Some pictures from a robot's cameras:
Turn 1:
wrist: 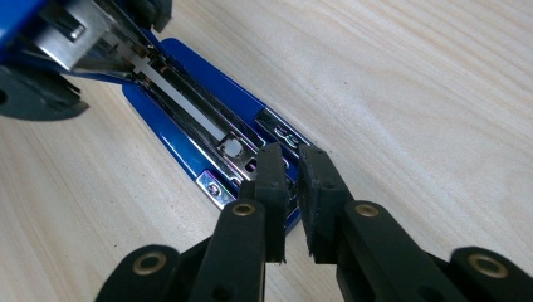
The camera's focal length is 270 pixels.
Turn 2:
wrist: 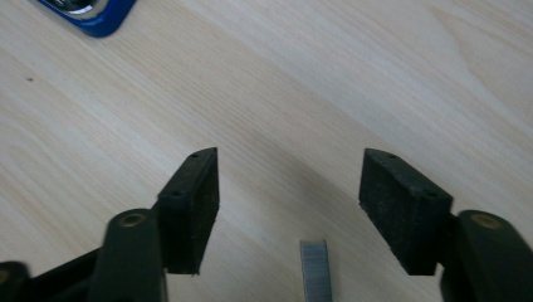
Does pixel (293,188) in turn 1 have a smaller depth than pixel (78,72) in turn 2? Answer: yep
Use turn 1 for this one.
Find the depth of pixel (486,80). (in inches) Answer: 5.7 in
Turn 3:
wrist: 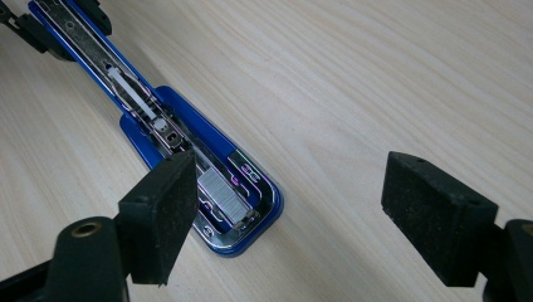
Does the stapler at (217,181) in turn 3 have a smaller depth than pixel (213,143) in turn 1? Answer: nope
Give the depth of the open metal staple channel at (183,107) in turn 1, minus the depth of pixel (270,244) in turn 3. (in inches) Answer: -1.6 in
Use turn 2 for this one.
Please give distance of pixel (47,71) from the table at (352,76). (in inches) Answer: 6.8 in
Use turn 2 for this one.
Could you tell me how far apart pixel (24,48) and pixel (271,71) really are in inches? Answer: 5.8 in
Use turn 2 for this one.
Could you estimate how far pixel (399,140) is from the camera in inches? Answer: 5.4 in
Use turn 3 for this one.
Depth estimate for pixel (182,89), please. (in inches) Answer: 8.7 in
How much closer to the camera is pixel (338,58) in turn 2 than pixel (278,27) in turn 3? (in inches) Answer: 3.7 in
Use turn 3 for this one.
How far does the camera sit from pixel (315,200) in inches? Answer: 7.2 in
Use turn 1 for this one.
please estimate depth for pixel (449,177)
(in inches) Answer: 5.3 in
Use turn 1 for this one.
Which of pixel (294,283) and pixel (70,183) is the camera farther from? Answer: pixel (70,183)
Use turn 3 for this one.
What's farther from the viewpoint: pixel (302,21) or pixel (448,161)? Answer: pixel (302,21)
